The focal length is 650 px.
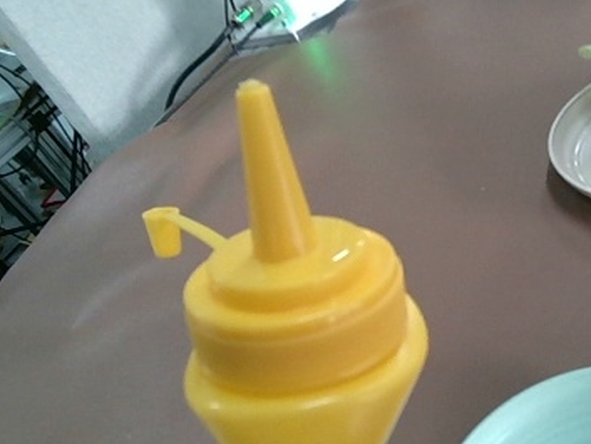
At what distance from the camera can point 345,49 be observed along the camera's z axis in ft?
3.099

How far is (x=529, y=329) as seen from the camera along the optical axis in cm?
41.6

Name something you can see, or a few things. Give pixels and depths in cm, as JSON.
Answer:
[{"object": "yellow squeeze bottle", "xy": [297, 351], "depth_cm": 9.8}]

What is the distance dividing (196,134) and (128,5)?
1.593 feet

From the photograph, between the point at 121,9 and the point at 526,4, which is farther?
the point at 121,9

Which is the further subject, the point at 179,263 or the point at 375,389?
the point at 179,263

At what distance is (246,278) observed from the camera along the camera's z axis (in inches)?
4.09

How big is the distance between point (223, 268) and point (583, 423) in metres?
0.301

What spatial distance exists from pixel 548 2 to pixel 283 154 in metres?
0.777

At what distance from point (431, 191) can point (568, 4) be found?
1.117 feet

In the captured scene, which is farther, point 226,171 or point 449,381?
point 226,171

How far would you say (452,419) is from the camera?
0.394 meters

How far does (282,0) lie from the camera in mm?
1060

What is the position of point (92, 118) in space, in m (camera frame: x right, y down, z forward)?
(-0.353, -0.182, 1.217)

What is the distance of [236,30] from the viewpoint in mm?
1121

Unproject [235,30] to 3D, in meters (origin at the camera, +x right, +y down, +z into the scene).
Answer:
(-0.096, -0.318, 1.122)

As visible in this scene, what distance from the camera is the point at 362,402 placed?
10.0 centimetres

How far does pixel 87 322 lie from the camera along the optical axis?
695 mm
